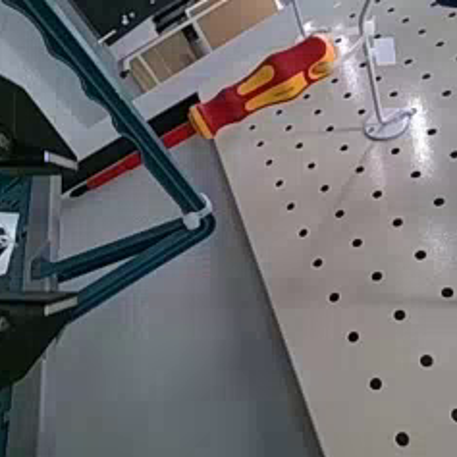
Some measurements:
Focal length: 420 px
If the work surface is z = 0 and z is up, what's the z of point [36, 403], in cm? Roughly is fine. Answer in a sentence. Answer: It's 8 cm up.
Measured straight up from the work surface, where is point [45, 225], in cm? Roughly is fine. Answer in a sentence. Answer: Its height is 9 cm.
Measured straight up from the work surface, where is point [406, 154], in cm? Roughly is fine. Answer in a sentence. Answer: Its height is 0 cm.
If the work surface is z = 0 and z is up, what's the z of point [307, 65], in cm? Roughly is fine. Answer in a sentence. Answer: Its height is 9 cm.
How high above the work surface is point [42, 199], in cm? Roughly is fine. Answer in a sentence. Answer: Its height is 9 cm.
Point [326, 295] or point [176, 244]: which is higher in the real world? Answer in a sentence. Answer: Point [176, 244] is higher.
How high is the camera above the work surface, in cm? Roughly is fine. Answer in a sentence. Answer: It's 23 cm up.
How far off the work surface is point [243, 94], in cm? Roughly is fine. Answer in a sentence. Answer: Its height is 9 cm.
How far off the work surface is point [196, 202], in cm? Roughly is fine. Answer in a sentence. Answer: It's 10 cm up.
